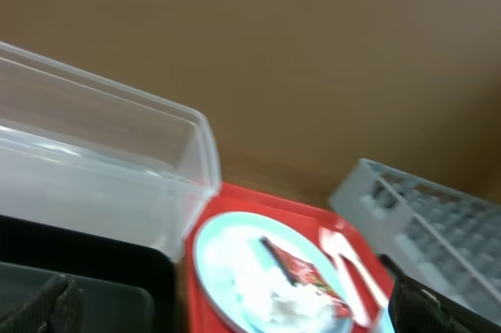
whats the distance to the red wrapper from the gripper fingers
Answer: About 11.7 inches
